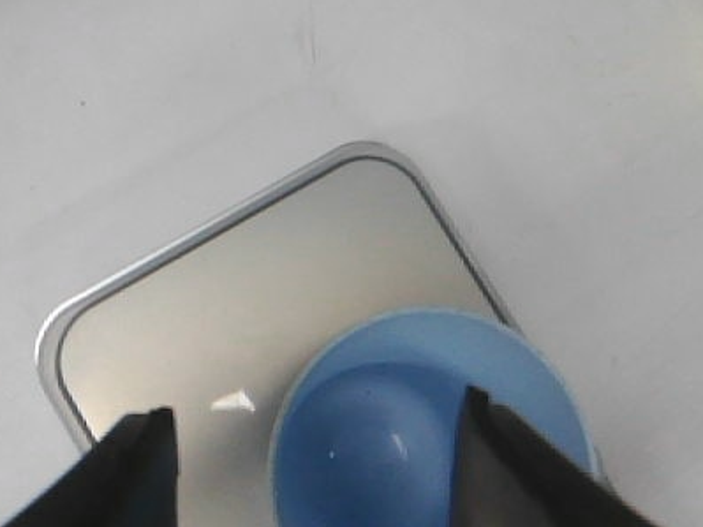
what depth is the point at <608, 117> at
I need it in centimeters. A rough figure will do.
33 centimeters
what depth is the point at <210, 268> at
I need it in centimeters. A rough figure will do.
27 centimeters
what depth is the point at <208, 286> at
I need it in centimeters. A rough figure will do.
27 centimeters
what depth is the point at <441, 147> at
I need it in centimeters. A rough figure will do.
32 centimeters
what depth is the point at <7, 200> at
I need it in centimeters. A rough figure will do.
29 centimeters
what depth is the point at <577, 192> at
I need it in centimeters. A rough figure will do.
32 centimeters
